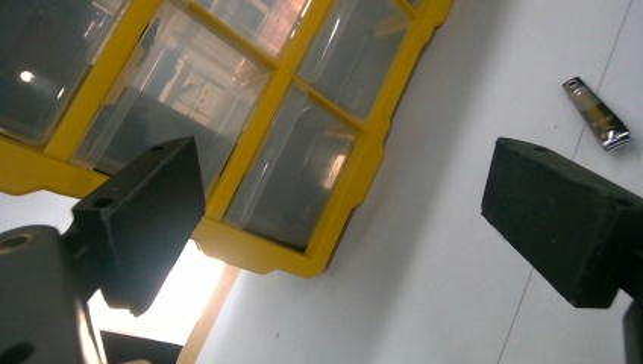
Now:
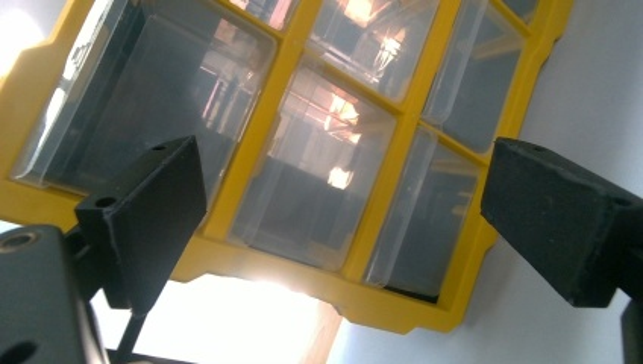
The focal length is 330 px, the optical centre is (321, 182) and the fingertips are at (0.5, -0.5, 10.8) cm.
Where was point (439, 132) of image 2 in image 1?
[312, 90]
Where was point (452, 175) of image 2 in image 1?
[325, 134]
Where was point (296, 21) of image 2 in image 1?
out of view
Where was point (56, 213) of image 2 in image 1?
out of view
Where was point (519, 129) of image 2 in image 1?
[397, 102]
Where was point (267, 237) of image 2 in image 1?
[112, 163]
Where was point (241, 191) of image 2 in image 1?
[90, 115]
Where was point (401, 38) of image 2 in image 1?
out of view
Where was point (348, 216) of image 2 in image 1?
[215, 158]
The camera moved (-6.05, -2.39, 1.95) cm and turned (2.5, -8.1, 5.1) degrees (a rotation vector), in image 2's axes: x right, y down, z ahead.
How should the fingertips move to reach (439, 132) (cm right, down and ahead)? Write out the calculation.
Match in image 1: (312, 90)
Lens distortion: small
With the camera's turn undone = (312, 90) rotated by (-2.5, 8.1, -5.1) degrees = (351, 104)
Disparity in x = 351 − 439 = -88 px
Pixels from centre = 351 − 321 = 30 px
Depth = (focal length × move right − pixels from centre × move ahead) / disparity = (330 × (-6.05) − 30 × 1.95) / (-88) = (-1996.5 − 58.5) / (-88) = -2055 / (-88) = 23.4 cm
Right of the camera = (x − centre x) × depth / focal length = (439 − 321) × 23.4 / 330 = 8.4 cm
Down from the camera = (y − centre y) × depth / focal length = (132 − 182) × 23.4 / 330 = -3.5 cm
Offset = (right, down, depth) − fingertips = (8.4, -3.5, 23.4) − (0.5, -0.5, 10.8) = (7.9, -3.0, 12.6) cm
Is that point where the fingertips would close? no
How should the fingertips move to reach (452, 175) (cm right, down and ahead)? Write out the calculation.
Match in image 1: (325, 134)
Lens distortion: small
With the camera's turn undone = (325, 134) rotated by (-2.5, 8.1, -5.1) degrees = (368, 146)
Disparity in x = 368 − 452 = -84 px
Pixels from centre = 368 − 321 = 47 px
Depth = (focal length × move right − pixels from centre × move ahead) / disparity = (330 × (-6.05) − 47 × 1.95) / (-84) = (-1996.5 − 91.65) / (-84) = -2088.15 / (-84) = 24.9 cm
Right of the camera = (x − centre x) × depth / focal length = (452 − 321) × 24.9 / 330 = 9.9 cm
Down from the camera = (y − centre y) × depth / focal length = (175 − 182) × 24.9 / 330 = -0.5 cm
Offset = (right, down, depth) − fingertips = (9.9, -0.5, 24.9) − (0.5, -0.5, 10.8) = (9.4, 0.0, 14.1) cm
Is that point where the fingertips would close? no
